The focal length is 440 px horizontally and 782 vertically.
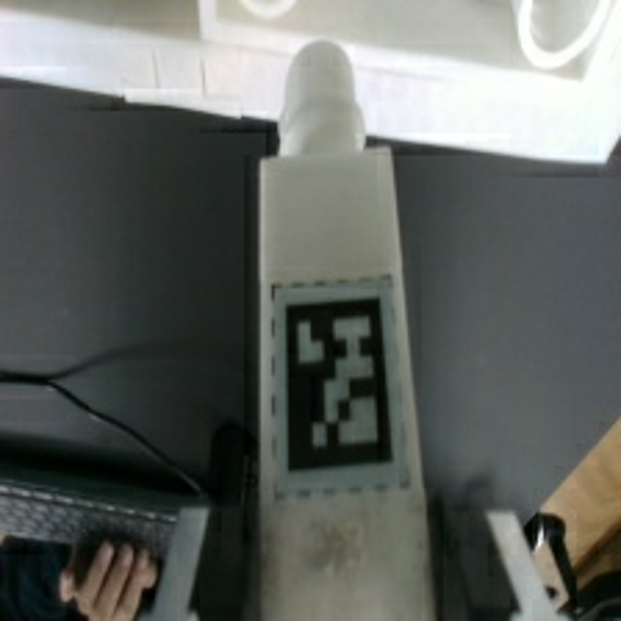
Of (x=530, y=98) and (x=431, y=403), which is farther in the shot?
(x=431, y=403)

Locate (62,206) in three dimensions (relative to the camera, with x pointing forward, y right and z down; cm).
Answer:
(27.2, -15.6, -3.5)

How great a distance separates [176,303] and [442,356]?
0.204 metres

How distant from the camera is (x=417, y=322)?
12.71 inches

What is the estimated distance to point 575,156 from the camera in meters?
0.205

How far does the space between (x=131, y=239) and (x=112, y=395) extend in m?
0.137

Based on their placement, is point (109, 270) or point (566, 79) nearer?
point (566, 79)

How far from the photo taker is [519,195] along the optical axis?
0.845 feet

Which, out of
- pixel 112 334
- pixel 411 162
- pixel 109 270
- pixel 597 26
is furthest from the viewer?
pixel 112 334

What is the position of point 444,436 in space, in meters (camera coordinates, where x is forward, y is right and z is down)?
(0.411, 0.122, 0.069)

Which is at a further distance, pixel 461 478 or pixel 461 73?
pixel 461 478

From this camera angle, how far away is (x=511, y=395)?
1.215ft

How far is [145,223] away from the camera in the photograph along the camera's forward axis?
27.8 centimetres

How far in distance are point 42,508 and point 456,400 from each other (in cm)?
43.3

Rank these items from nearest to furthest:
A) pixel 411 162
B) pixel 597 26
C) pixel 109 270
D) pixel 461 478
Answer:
pixel 597 26
pixel 411 162
pixel 109 270
pixel 461 478

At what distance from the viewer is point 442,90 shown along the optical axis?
18.8 cm

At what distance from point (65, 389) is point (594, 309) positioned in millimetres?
424

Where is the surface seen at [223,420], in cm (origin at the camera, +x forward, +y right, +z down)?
(40.6, -8.5, 6.0)

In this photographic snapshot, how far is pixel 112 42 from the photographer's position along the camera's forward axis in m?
0.179

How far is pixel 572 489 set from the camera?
7.396 ft

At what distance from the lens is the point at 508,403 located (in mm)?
377

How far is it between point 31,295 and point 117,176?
11.3cm

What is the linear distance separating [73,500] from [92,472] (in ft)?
0.077
